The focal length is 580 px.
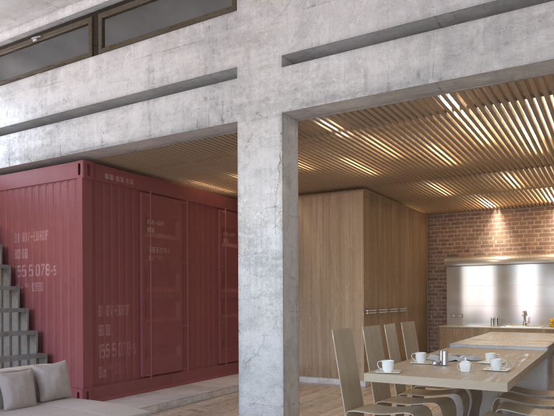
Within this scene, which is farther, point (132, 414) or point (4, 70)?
point (4, 70)

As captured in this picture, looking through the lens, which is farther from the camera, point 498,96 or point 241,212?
point 241,212

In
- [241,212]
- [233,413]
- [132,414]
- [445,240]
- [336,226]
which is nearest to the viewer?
[132,414]

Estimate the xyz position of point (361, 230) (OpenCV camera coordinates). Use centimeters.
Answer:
(137, 38, 946)

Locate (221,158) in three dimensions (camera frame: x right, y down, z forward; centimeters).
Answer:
(-72, -63, 771)

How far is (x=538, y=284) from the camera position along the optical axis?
37.0 ft

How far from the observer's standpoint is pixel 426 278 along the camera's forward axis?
1251 cm

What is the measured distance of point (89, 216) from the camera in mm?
7398

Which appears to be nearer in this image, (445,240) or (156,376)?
(156,376)

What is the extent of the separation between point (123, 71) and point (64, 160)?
4.91 feet

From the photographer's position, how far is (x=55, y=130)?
7570 millimetres

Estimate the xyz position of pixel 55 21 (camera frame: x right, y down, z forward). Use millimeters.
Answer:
(-2842, -2358, 7803)

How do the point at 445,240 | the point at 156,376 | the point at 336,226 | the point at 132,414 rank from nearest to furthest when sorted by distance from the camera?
the point at 132,414, the point at 156,376, the point at 336,226, the point at 445,240

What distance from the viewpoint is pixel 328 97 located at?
563 cm

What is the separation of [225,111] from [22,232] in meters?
3.65

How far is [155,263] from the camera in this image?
836 centimetres

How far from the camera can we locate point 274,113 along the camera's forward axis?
5907 millimetres

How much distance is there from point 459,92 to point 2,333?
5829mm

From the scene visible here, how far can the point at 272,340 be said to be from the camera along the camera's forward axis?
18.3 feet

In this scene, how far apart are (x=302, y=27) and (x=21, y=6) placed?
4.00 m

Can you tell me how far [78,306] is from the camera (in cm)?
717

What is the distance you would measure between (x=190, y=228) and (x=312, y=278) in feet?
7.33

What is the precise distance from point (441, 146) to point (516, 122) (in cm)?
110
